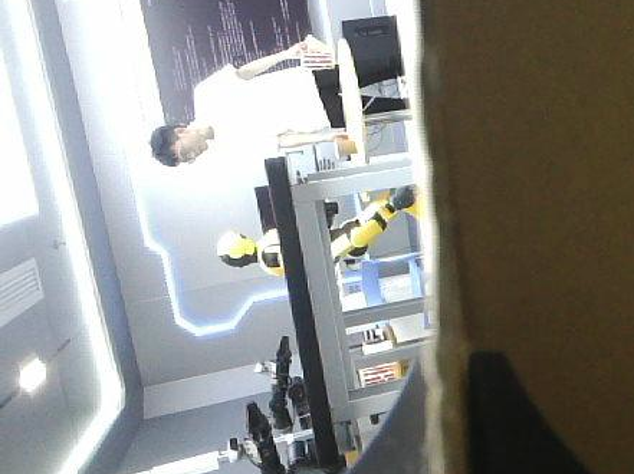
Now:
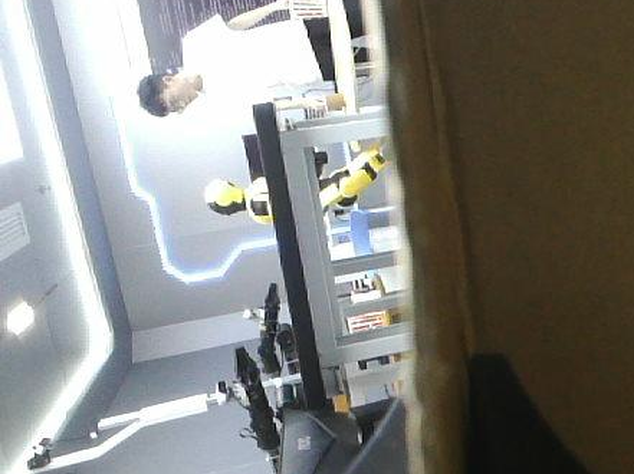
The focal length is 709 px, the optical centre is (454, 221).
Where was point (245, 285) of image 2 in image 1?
[256, 337]
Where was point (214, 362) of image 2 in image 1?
[226, 418]
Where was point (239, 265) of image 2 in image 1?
[250, 317]
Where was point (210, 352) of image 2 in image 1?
[222, 407]
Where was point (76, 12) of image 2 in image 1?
[92, 71]
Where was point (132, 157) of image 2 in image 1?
[146, 211]
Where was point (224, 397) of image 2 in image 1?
[236, 454]
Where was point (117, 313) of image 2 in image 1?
[128, 369]
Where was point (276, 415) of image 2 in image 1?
[288, 473]
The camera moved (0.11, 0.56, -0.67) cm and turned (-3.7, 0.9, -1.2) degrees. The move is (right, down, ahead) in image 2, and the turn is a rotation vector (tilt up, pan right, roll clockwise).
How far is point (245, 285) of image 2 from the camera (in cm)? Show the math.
Match in image 1: (256, 337)
Lens distortion: small
With the camera's turn undone = (256, 337) rotated by (3.7, -0.9, 1.2) degrees = (244, 287)
Parallax in y = 287 - 285 = 2 px, too small to triangulate
Depth by eye ≈ 450.8 cm
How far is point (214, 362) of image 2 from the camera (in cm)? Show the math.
Match in image 1: (226, 418)
Lens distortion: small
With the camera's turn undone = (226, 418) rotated by (3.7, -0.9, 1.2) degrees = (214, 366)
Parallax in y = 366 - 362 = 4 px, too small to triangulate
Depth by eye ≈ 440.6 cm
